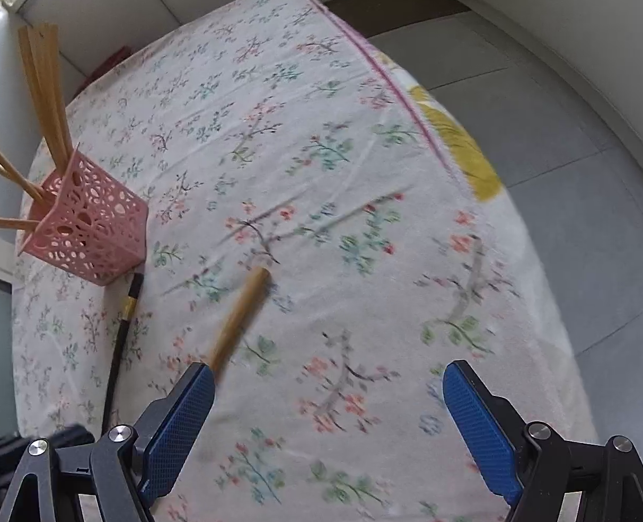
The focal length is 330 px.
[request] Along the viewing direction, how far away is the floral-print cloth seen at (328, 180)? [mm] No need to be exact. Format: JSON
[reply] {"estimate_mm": 211}
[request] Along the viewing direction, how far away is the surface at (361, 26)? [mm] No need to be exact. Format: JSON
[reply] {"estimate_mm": 790}
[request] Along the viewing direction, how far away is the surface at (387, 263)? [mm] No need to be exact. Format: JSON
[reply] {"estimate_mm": 175}
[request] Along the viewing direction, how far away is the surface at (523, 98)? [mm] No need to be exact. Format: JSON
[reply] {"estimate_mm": 532}
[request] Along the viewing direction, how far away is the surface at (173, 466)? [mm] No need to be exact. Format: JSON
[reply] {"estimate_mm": 70}
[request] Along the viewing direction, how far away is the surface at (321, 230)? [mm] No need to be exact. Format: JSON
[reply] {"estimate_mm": 199}
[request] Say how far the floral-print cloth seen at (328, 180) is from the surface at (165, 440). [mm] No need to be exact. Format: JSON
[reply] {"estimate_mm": 179}
